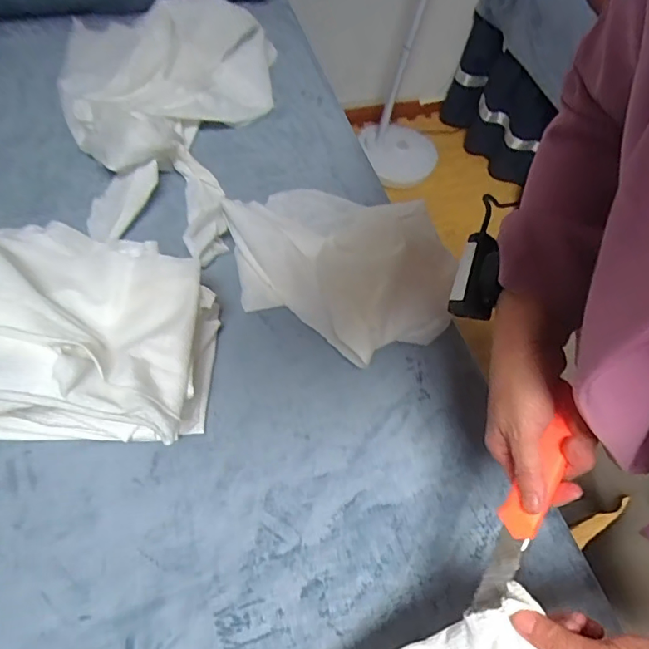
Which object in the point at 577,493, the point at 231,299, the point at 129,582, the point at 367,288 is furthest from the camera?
the point at 231,299

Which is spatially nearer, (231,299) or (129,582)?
(129,582)

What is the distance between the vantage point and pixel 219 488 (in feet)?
1.666

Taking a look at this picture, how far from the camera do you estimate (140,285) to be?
1.642ft

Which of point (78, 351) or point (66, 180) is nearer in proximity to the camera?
point (78, 351)

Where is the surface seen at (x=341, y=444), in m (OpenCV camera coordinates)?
(0.018, 0.131, 0.538)

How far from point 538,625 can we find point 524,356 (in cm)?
18.1

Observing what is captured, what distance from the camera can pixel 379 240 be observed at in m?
0.599

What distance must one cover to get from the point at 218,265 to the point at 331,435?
0.278 m

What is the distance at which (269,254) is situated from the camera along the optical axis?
1.976 ft

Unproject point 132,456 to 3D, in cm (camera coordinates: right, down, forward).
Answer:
(-20.1, 13.8, 51.5)

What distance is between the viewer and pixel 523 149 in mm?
1545

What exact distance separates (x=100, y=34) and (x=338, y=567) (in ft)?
2.791

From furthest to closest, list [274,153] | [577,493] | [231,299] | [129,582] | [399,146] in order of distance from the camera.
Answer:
1. [399,146]
2. [274,153]
3. [231,299]
4. [129,582]
5. [577,493]

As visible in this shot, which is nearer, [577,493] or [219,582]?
[577,493]

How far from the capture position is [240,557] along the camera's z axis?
0.478 metres

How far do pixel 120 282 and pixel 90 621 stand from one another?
12.39 inches

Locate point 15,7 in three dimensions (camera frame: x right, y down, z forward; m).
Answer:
(-0.491, -0.505, 0.774)

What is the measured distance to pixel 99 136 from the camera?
2.100ft

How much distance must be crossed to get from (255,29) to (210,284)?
503 millimetres

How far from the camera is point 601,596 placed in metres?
0.490

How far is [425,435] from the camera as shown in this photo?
21.73 inches

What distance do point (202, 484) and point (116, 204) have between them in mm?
376
